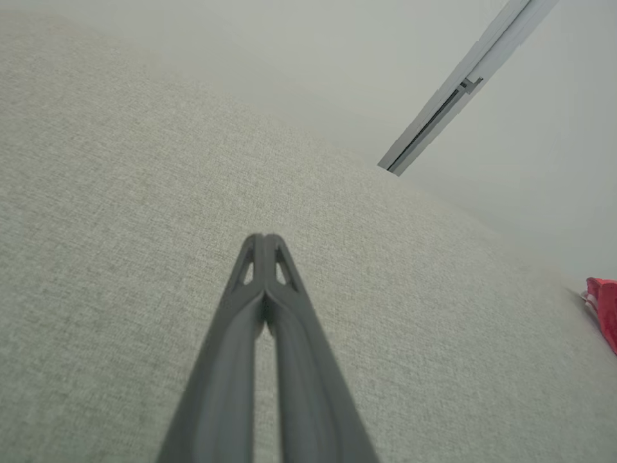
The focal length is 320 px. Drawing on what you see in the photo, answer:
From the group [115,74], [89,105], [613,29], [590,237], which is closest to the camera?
[89,105]

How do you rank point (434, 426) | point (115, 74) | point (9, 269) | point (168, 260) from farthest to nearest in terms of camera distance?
1. point (115, 74)
2. point (434, 426)
3. point (168, 260)
4. point (9, 269)

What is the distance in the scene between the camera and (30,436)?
0.097m

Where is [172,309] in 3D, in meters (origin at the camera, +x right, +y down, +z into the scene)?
(-0.067, 0.039, 0.148)

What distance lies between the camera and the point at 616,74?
609 mm

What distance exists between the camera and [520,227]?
845 mm

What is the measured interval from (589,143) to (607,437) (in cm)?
65.9

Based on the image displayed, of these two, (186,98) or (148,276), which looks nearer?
(148,276)

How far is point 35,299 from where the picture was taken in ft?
0.398

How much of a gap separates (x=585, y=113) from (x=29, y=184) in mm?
893

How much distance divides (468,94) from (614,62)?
0.251 metres

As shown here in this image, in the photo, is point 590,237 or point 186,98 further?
point 590,237

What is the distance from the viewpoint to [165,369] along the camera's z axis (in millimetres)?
131

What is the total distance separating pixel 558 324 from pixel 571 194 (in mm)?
579

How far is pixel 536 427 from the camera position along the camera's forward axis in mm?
229

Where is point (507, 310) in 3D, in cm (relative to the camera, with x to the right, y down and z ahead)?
(18.2, 7.3, 30.8)

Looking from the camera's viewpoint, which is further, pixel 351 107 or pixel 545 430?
pixel 351 107

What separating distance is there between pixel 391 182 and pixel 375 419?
0.971 feet

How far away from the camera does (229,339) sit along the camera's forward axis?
0.064m

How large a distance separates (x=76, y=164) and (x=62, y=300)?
0.092 m

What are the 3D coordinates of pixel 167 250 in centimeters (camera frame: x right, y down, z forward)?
(-7.9, 1.1, 16.8)

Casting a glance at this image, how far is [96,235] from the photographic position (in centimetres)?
15.2

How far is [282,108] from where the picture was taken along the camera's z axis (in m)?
0.688
